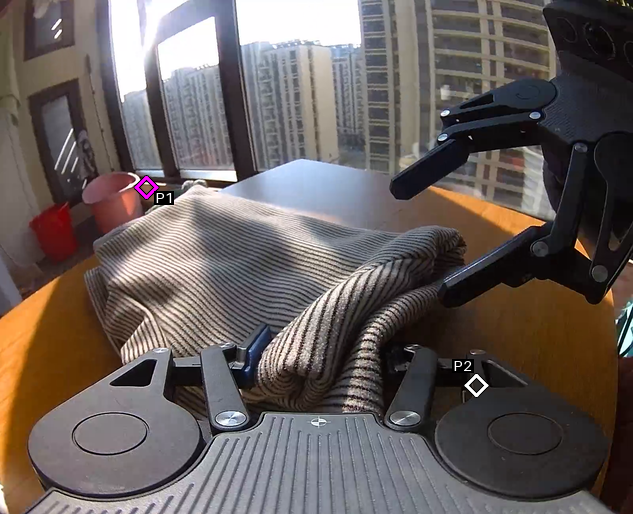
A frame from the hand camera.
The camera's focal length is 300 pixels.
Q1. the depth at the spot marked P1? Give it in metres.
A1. 1.785 meters

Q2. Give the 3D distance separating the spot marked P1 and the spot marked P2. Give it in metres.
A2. 2.193 meters

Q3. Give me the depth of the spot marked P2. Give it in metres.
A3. 0.069 meters

